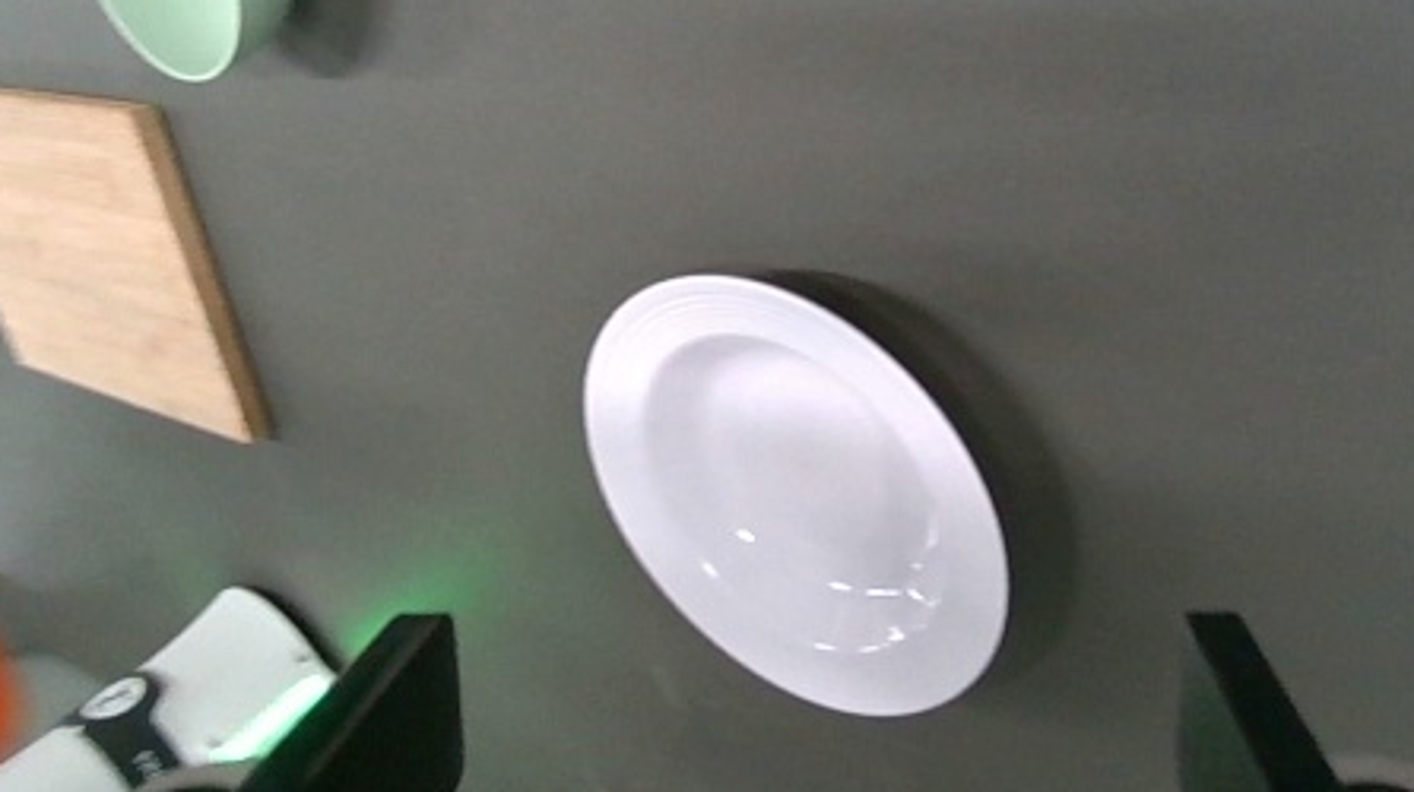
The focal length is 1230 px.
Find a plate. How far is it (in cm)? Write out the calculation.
Pixel: (797, 495)
Opposite edges: (625, 303), (968, 684)
Apparent span = √((968 − 625)² + (684 − 303)²) = 513 px
Actual span ≈ 21.8 cm
Distance = focal length × actual span / apparent span = 1230 × 21.8 / 513 = 52.3 cm
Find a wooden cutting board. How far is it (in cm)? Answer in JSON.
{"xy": [64, 188], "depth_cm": 83.6}
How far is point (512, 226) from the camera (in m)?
0.611
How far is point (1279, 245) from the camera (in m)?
0.405
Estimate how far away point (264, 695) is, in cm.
89.6
